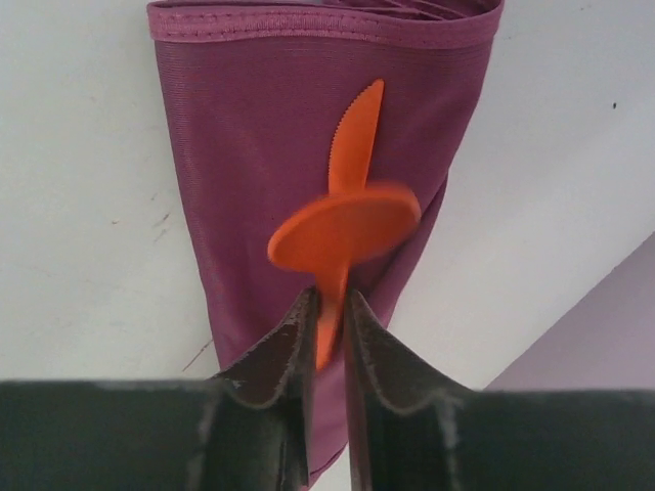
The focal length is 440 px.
> How far off is the orange-red spoon at pixel (354, 224) from the hand's fingertips? Roughly is fine.
About 3 centimetres.
